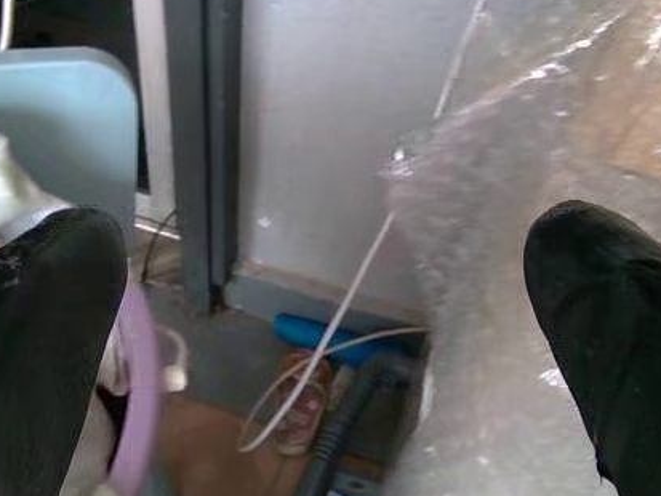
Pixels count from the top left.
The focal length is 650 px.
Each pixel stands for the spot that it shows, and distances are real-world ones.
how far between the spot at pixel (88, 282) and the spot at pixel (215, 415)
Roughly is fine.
36 in

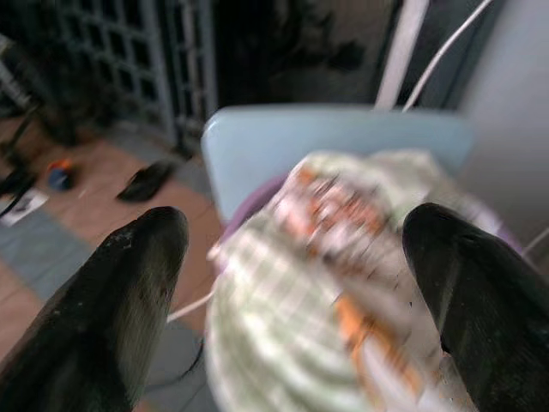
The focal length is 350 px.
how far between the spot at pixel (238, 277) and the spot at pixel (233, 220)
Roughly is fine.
4 in

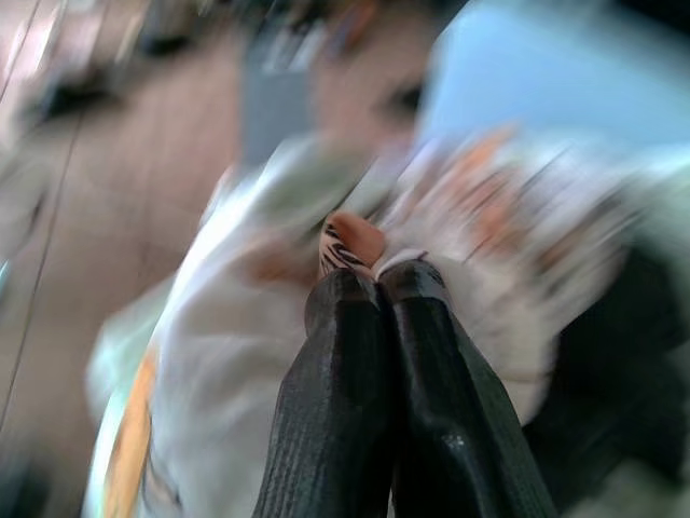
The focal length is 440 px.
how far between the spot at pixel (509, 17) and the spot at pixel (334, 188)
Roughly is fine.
8 in

